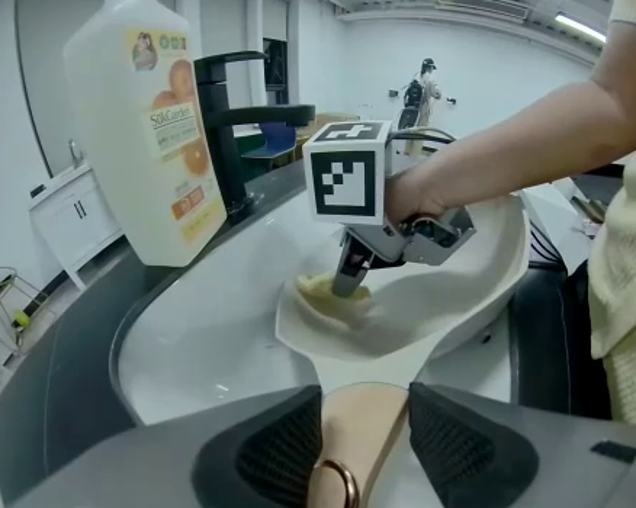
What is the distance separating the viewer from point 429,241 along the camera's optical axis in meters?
0.193

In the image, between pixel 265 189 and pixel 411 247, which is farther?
pixel 265 189

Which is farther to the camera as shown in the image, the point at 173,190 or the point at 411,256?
the point at 411,256

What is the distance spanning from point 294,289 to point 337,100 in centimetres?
469.4

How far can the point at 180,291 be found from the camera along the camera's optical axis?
21.2 cm

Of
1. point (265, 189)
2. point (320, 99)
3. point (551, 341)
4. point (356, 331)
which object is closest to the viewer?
point (551, 341)

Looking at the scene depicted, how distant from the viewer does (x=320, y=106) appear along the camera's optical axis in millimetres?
3673

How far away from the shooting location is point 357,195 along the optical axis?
16.7cm

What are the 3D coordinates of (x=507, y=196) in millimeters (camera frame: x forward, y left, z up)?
(178, -196, 68)

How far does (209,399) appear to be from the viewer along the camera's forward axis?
0.151 m

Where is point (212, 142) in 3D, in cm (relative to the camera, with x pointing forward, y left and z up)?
(22.8, 11.8, 12.2)

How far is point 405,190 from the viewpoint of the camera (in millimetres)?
186

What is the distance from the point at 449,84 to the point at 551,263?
416.8cm

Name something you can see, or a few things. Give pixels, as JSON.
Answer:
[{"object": "pan", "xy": [481, 275]}]

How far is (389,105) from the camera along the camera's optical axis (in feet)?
11.699

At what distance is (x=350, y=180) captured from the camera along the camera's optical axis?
0.164 meters

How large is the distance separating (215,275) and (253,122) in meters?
0.164

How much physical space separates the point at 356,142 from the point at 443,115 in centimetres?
414.7
